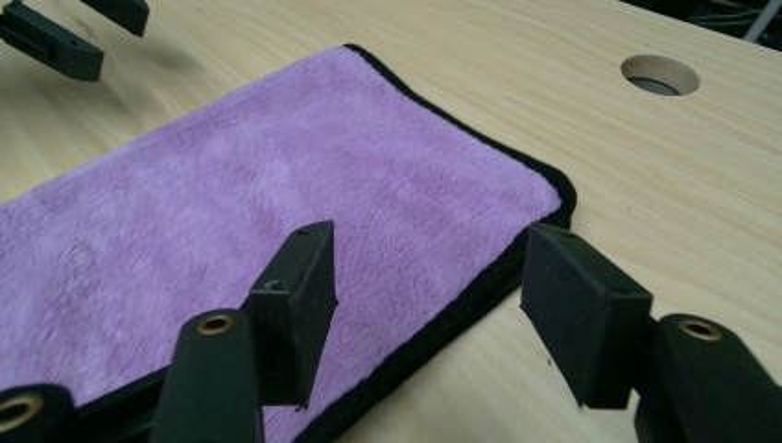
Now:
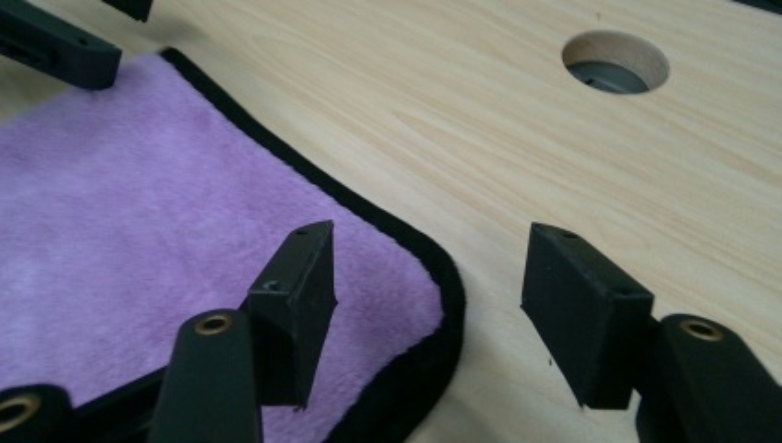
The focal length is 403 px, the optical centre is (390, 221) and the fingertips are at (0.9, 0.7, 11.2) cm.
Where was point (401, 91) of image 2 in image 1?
[507, 84]
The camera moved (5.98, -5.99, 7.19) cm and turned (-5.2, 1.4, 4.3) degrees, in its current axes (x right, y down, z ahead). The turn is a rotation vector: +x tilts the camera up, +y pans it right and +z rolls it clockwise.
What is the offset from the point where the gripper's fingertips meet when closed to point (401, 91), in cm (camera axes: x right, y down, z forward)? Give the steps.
Match in image 1: (507, 84)
Lens distortion: small
With the camera's turn undone = (507, 84) rotated by (5.2, -1.4, -4.3) degrees = (488, 34)
Shift in x = 488 - 401 = 87 px
Pixels from centre = 488 - 390 = 98 px
Depth = (focal length · move right - pixels from centre · move ahead) / shift = (403 · 5.98 - 98 · 7.19) / 87 = (2409.94 - 704.62) / 87 = 1705.32 / 87 = 19.6 cm
Right of the camera = (x - centre x) · depth / focal length = (401 - 390) · 19.6 / 403 = 0.5 cm
Down from the camera = (y - centre y) · depth / focal length = (91 - 221) · 19.6 / 403 = -6.3 cm
Offset = (right, down, depth) - fingertips = (0.5, -6.3, 19.6) - (0.9, 0.7, 11.2) = (-0.4, -7.0, 8.4) cm
Between the fingers? no
